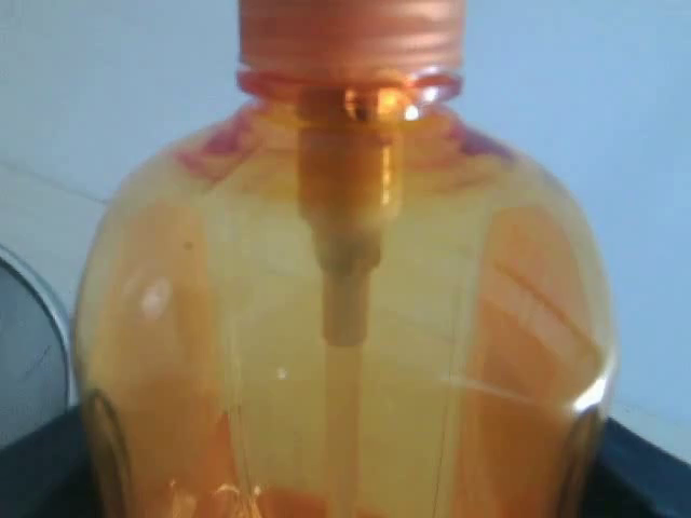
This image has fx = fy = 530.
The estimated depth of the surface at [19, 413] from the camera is 7.4 inches.
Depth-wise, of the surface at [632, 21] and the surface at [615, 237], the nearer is the surface at [632, 21].
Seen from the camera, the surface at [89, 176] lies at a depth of 17.5 inches.
